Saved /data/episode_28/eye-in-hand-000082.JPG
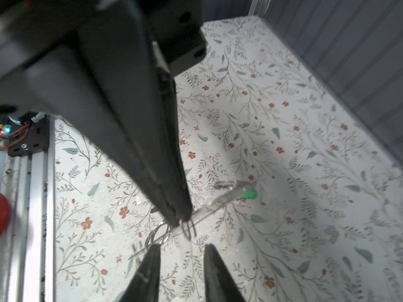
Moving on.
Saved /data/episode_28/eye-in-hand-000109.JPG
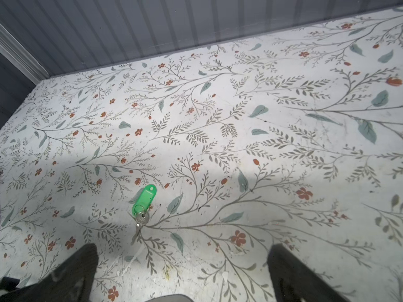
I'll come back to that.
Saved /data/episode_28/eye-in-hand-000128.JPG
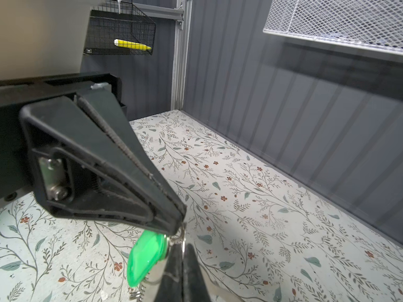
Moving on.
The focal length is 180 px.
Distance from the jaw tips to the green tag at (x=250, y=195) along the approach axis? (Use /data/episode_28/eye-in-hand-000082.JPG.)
21.1cm
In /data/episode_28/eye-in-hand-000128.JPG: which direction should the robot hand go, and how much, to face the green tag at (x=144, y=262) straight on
Left 2.0cm, then down 0.7cm
